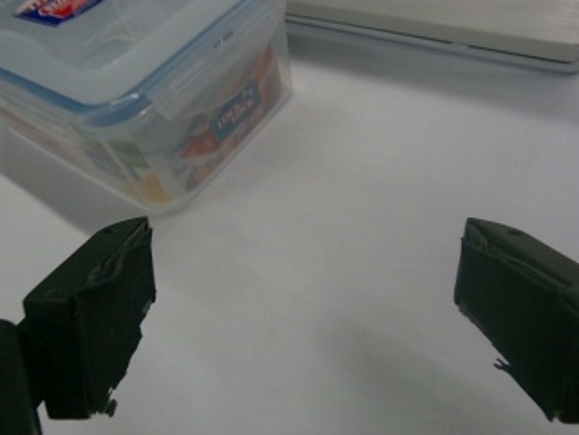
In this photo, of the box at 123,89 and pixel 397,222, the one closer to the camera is the box at 123,89.
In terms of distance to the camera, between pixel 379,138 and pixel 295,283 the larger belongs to pixel 379,138.
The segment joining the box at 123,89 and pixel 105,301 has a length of 10.1 cm.
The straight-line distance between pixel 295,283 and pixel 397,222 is 5.2 cm.
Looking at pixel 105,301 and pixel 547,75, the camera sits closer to pixel 105,301.
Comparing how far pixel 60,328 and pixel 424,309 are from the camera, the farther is pixel 424,309.
